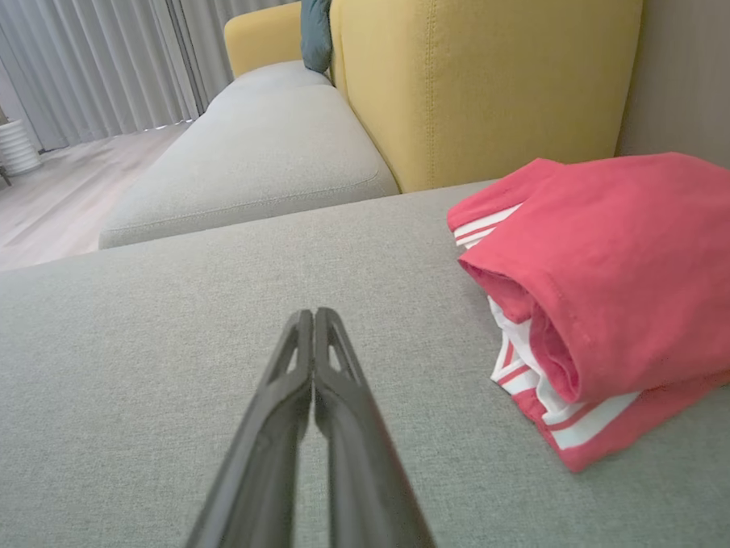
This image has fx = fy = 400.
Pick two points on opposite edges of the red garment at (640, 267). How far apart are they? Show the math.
Real span ≈ 15.4 cm
Endpoints: (589, 162), (703, 394)
Span in pixels = √((703 - 589)² + (394 - 162)²) = 258 px
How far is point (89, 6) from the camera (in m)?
3.121
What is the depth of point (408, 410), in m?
0.232
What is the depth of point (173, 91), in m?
3.477
